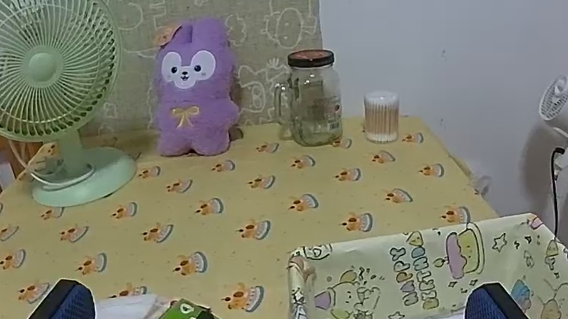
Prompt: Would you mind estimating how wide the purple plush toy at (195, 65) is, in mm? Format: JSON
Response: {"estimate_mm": 116}

